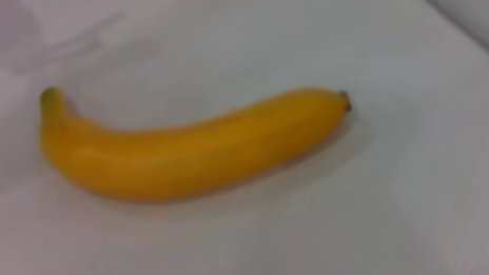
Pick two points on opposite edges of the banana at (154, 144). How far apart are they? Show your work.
True span ~ 16.1 cm
Edge pixels: (40, 144), (319, 145)
Span in pixels = sqrt((319 - 40)**2 + (145 - 144)**2) = 279 px
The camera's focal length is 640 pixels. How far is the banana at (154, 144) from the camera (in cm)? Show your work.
Depth = focal length * true span / span in pixels = 640 * 16.1 / 279 = 36.9 cm
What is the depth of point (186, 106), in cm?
41.0
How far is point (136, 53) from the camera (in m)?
0.436
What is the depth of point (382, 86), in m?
0.417
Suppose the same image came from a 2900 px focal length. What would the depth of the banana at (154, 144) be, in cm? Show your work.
Depth = focal length * true span / span in pixels = 2900 * 16.1 / 279 = 167.3 cm
